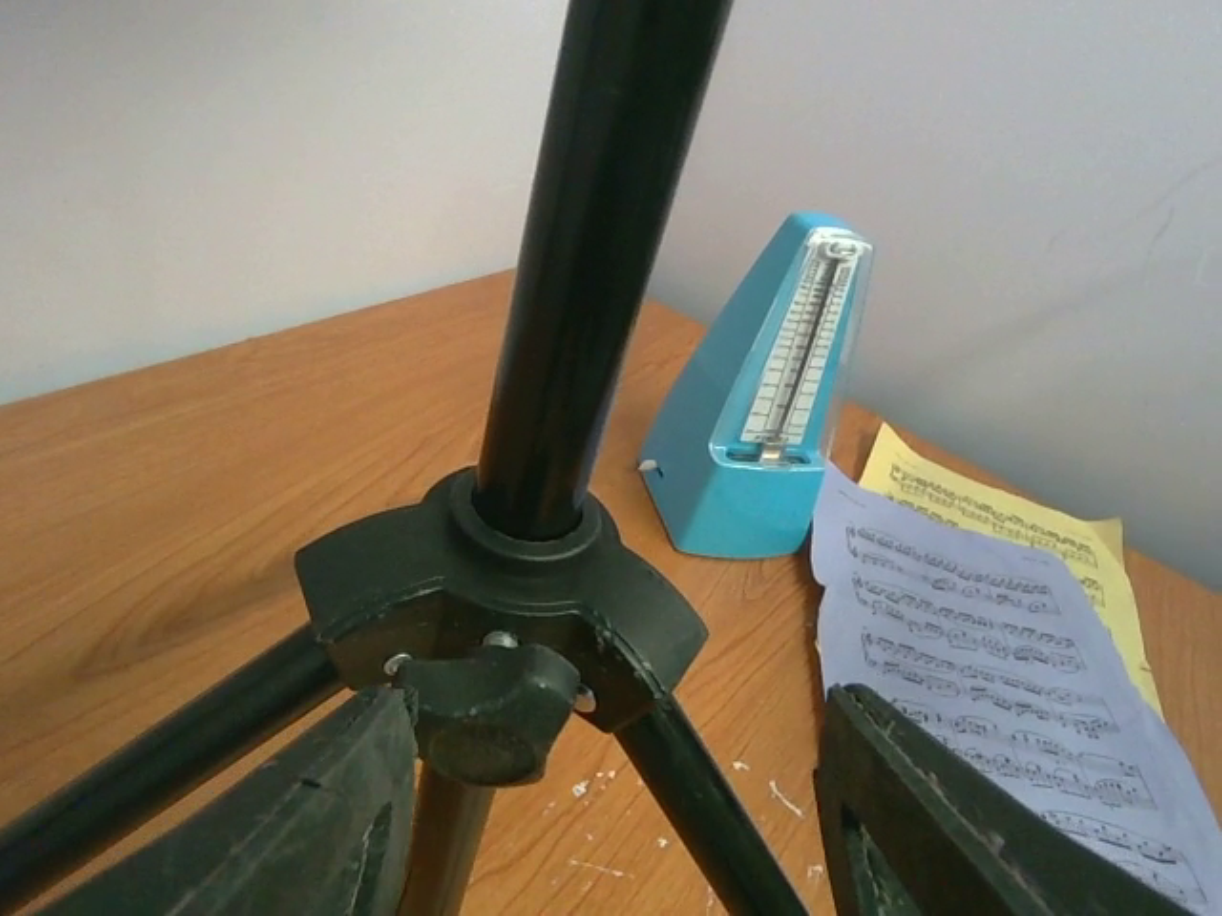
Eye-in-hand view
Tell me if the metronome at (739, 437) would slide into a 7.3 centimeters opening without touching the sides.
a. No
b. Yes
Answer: a
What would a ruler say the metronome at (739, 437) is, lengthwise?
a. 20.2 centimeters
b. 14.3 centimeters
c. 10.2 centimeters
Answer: a
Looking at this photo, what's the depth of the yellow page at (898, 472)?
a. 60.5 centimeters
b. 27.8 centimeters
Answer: a
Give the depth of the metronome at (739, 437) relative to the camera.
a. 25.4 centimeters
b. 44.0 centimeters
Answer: b
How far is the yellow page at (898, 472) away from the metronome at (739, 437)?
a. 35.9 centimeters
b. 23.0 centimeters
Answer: b
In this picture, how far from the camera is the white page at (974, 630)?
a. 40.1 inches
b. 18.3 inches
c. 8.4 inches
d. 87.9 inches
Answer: b
